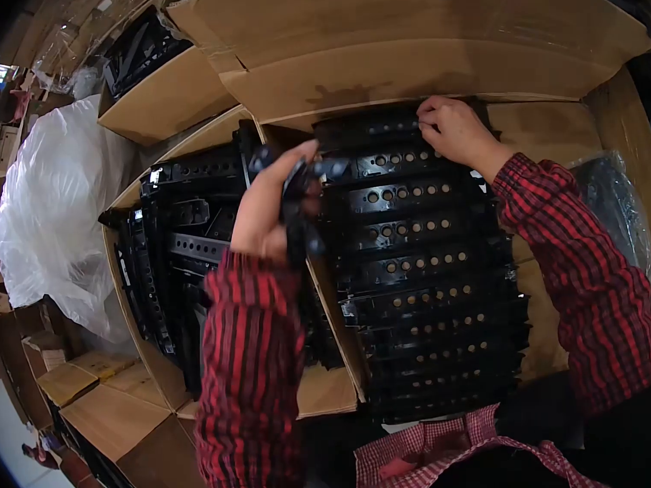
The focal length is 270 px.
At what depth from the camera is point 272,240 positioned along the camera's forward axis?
0.794ft

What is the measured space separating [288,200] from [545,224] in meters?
0.256

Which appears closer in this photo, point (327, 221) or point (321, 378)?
point (327, 221)

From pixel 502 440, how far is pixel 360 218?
35.1 cm

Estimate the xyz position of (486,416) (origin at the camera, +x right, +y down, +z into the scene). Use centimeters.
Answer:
(28.1, 31.1, 33.4)

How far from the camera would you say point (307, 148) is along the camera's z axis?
0.828ft

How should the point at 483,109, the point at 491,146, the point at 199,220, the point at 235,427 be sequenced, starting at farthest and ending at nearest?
the point at 199,220, the point at 483,109, the point at 491,146, the point at 235,427

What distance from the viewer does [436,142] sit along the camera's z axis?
29.5 cm

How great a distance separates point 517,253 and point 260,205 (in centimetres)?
37.3

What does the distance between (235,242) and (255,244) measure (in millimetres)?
21

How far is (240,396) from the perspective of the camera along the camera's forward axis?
0.207 meters

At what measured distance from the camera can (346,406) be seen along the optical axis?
410 mm

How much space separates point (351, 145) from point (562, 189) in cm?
29.7

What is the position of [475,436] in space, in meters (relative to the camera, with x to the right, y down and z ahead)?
(0.281, 0.376, 0.348)

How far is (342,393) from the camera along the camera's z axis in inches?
18.26

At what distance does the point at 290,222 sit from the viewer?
242mm

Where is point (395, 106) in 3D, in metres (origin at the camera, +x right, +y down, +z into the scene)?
(0.102, -0.209, 0.352)

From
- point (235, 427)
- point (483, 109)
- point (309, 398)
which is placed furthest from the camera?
point (309, 398)

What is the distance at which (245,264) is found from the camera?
0.730 feet

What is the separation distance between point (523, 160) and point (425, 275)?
8.69 inches

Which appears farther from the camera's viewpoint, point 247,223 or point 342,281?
point 342,281

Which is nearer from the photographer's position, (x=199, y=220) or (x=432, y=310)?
(x=432, y=310)

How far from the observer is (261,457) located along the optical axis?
17.3cm
